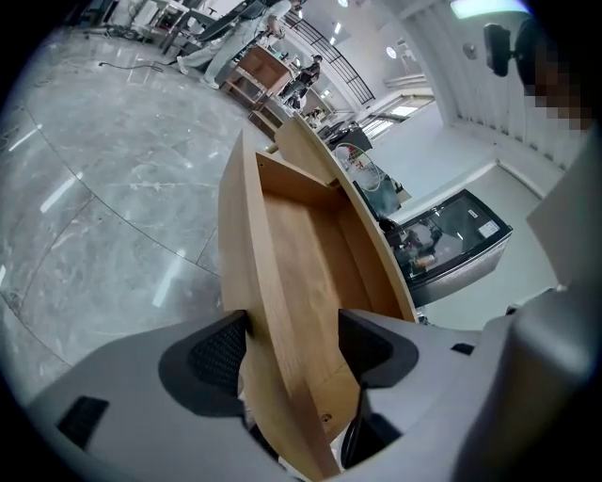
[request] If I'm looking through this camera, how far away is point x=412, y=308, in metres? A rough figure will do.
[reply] 0.17 meters
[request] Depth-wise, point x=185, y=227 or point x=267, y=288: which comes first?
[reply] point x=267, y=288
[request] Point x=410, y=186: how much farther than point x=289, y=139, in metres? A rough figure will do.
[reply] 1.17 meters
